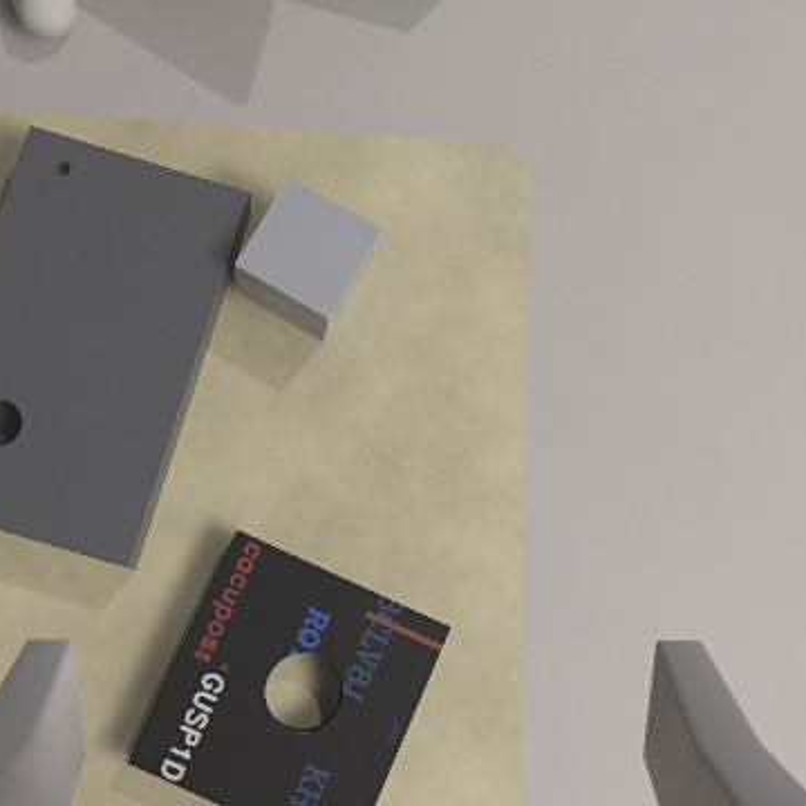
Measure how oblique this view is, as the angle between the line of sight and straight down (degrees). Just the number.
12
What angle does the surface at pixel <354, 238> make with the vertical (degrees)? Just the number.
90
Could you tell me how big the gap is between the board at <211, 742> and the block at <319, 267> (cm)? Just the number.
8.3
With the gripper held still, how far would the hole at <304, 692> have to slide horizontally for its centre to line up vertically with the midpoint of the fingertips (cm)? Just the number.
1.6
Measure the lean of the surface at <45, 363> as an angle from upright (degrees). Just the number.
90
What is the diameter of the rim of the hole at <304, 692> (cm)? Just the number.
2.9
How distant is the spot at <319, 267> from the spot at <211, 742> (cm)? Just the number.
17.7
